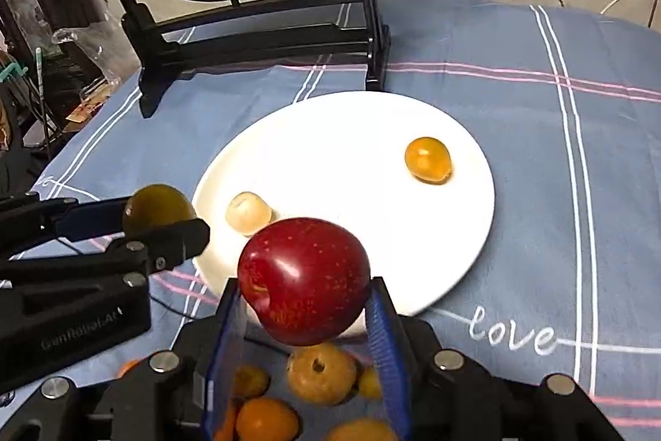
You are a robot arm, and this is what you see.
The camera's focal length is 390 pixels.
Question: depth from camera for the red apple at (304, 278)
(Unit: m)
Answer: Maybe 0.101 m.

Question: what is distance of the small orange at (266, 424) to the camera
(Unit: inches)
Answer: 8.2 in from the camera.

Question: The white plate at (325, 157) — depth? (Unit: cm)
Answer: 37.3 cm or so.

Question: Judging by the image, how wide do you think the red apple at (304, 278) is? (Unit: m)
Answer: 0.036 m or so.

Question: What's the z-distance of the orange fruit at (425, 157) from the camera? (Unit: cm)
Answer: About 30.6 cm from the camera.

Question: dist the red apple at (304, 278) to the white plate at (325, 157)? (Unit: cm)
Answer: My estimate is 27.8 cm.

